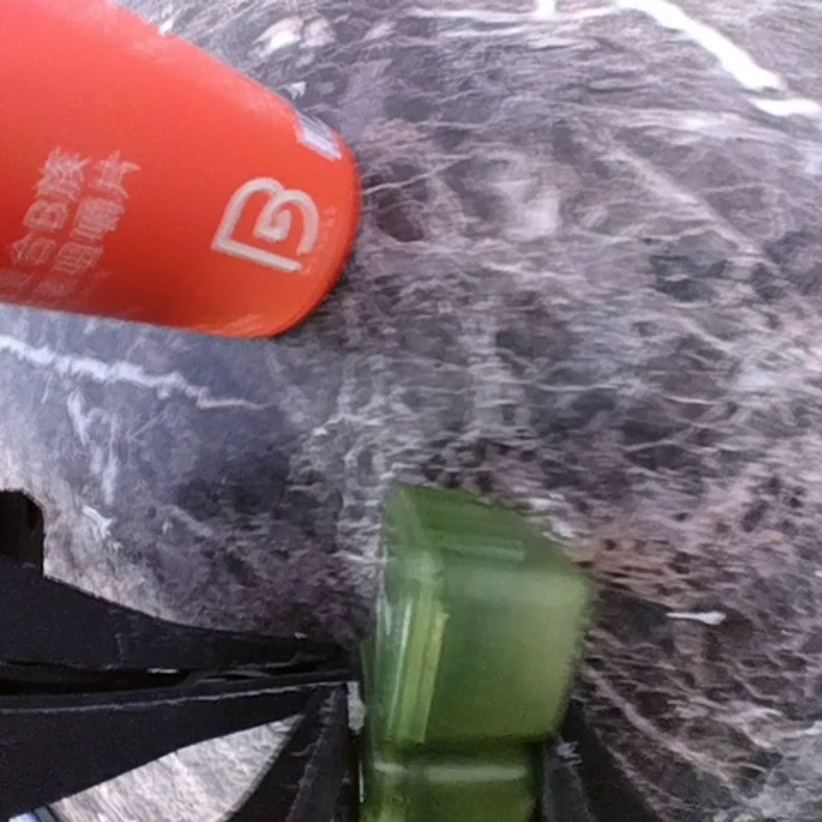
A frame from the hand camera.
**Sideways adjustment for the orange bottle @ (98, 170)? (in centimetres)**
4.5 cm to the left.

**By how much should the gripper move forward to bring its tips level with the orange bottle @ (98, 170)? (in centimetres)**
Approximately 0.9 cm.

